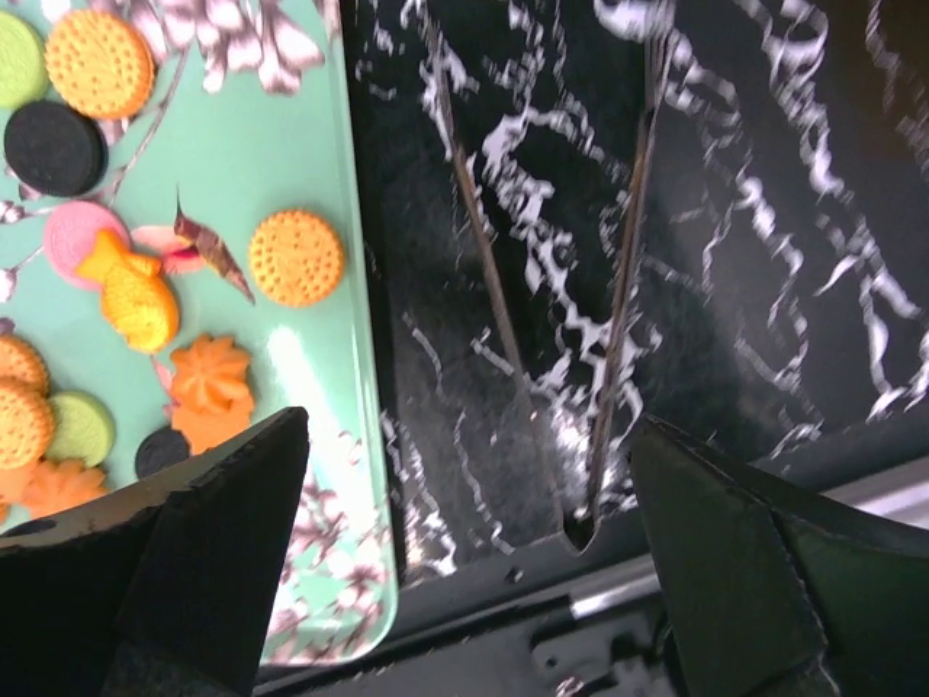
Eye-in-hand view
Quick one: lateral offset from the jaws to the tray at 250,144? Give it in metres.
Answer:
Left: 0.107 metres
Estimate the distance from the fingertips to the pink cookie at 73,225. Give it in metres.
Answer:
0.260 metres
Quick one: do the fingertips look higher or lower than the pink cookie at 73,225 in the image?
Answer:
Lower
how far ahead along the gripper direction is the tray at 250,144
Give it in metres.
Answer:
0.181 metres
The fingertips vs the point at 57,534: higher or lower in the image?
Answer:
Higher
